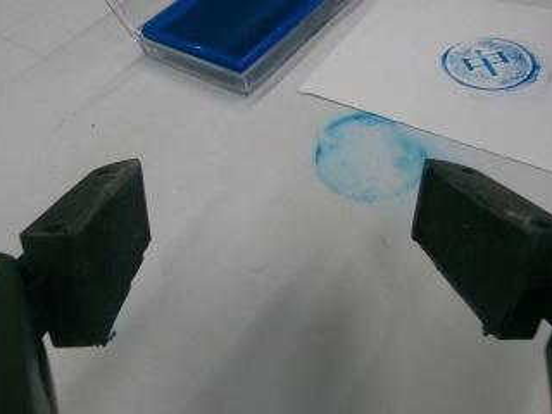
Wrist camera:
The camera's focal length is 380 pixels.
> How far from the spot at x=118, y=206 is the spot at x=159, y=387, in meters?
0.068 m
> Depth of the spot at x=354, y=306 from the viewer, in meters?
0.126 m
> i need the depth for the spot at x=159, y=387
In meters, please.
0.120 m
